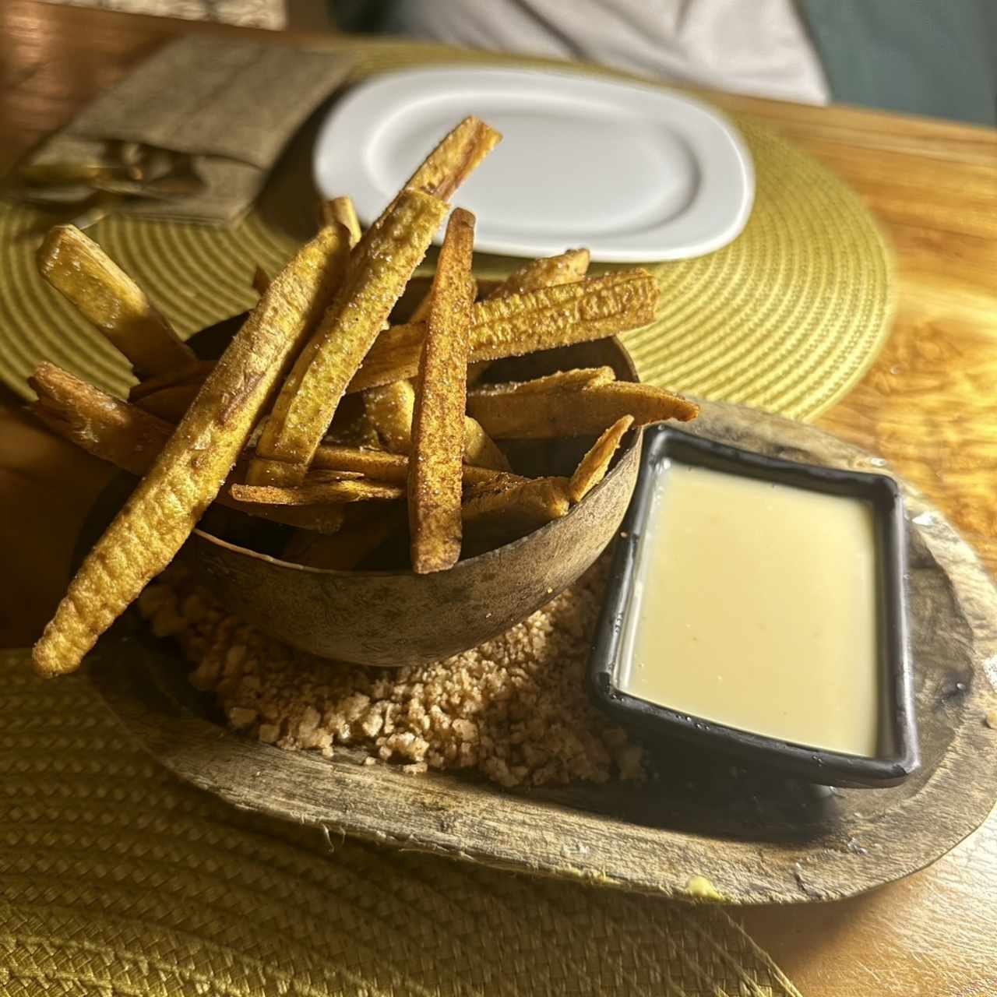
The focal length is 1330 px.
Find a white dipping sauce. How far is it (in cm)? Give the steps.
Location: (759, 609)
Endpoints: (661, 473), (866, 755)
Size in the image = sqrt((866 - 661)^2 + (755 - 473)^2) = 349 px
Real size ≈ 10.1 cm
Depth = focal length * real size / size in the image = 1330 * 10.1 / 349 = 38.5 cm
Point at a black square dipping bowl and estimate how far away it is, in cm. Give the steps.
Location: (750, 741)
Endpoints: (639, 474), (903, 780)
Size in the image = sqrt((903 - 639)^2 + (780 - 474)^2) = 404 px
Real size ≈ 11.1 cm
Depth = focal length * real size / size in the image = 1330 * 11.1 / 404 = 36.5 cm
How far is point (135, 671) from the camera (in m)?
0.371
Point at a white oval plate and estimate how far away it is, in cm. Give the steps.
Location: (551, 160)
Endpoints: (323, 127), (754, 189)
Size in the image = sqrt((754 - 323)^2 + (189 - 127)^2) = 435 px
Real size ≈ 19.9 cm
Depth = focal length * real size / size in the image = 1330 * 19.9 / 435 = 60.8 cm
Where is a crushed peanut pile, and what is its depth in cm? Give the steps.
Location: (413, 707)
Endpoints: (155, 631), (641, 751)
Size in the image = sqrt((641 - 155)^2 + (751 - 631)^2) = 501 px
Real size ≈ 14.1 cm
Depth = focal length * real size / size in the image = 1330 * 14.1 / 501 = 37.4 cm
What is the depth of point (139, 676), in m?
0.370
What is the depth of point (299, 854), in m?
0.357
